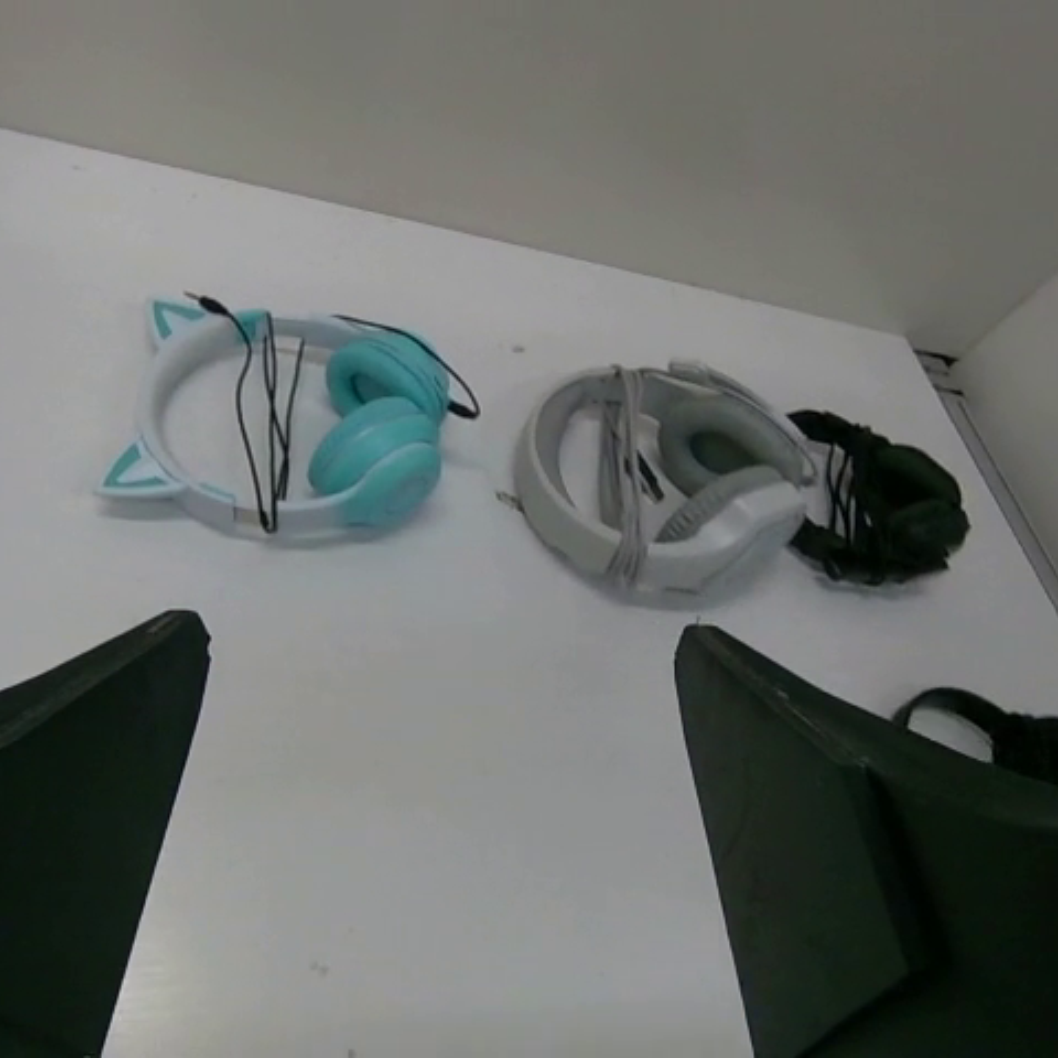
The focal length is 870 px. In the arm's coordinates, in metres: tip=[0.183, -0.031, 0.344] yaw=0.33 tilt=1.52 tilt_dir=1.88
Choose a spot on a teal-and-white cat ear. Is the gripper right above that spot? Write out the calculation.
Teal-and-white cat ear: at (135, 474)
Going straight down, the gripper lands at: (208, 971)
Gap right in the picture ≈ -0.093 m
Gap up in the picture ≈ 0.259 m
Picture right, in the arm's axes = (cos(yaw), sin(yaw)) = (cos(0.33), sin(0.33)) = (0.946, 0.324)
Picture up, in the arm's axes = (-sin(yaw), cos(yaw)) = (-0.324, 0.946)
Move = gap right × picture right + gap up × picture up = -0.093 × (0.946, 0.324) + 0.259 × (-0.324, 0.946) = (-0.172, 0.215) m
Target = tip + move = (0.183, -0.031) + (-0.172, 0.215) = (0.011, 0.184) m
Length of the move = √((-0.172)² + 0.215²) = 0.275 m
Lined up (within 0.02 m)? 0.275 ≥ 0.02, so no
